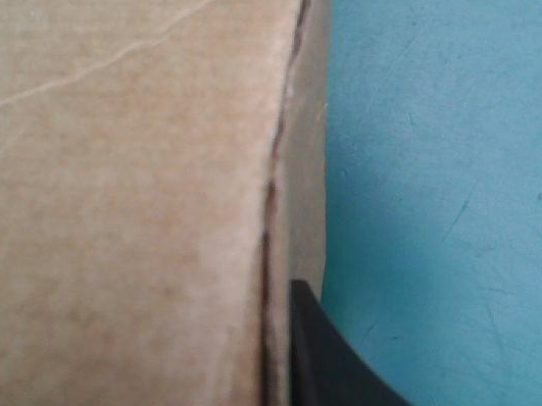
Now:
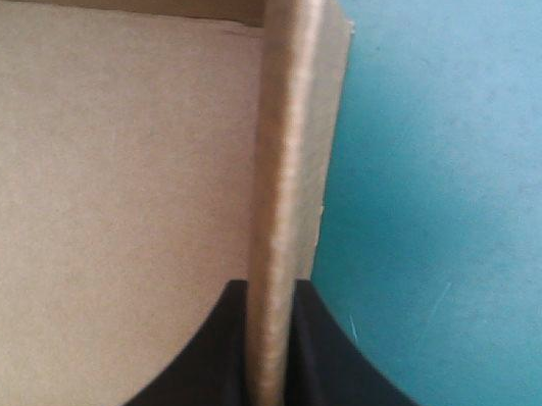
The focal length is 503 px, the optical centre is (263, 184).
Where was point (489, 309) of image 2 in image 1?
[503, 95]
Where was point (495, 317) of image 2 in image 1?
[507, 100]
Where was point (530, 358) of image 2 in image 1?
[531, 125]
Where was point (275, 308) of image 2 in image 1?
moved
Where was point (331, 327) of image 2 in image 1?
on the gripper
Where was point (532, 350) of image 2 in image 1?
[532, 119]
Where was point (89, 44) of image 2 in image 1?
out of view
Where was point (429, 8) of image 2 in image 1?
out of view
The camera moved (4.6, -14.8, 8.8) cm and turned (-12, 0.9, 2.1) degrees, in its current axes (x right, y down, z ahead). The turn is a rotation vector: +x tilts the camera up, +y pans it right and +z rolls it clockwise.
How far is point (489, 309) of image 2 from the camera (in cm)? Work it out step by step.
Match in image 1: (503, 95)
Lens distortion: small
With the camera's turn undone = (503, 95) rotated by (12, -0.9, -2.1) degrees = (503, -28)
Disparity in y = -28 − 309 = -337 px
Pixels from centre = -28 − 184 = -212 px
Depth = (focal length × move down − pixels from centre × move ahead) / disparity = (503 × (-14.8) − (-212) × 8.8) / (-337) = (-7444.4 − (-1865.6)) / (-337) = -5578.8 / (-337) = 16.6 cm
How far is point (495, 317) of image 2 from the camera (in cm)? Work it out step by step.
Match in image 1: (507, 100)
Lens distortion: small
With the camera's turn undone = (507, 100) rotated by (12, -0.9, -2.1) degrees = (507, -22)
Disparity in y = -22 − 317 = -339 px
Pixels from centre = -22 − 184 = -206 px
Depth = (focal length × move down − pixels from centre × move ahead) / disparity = (503 × (-14.8) − (-206) × 8.8) / (-339) = (-7444.4 − (-1812.8)) / (-339) = -5631.6 / (-339) = 16.6 cm
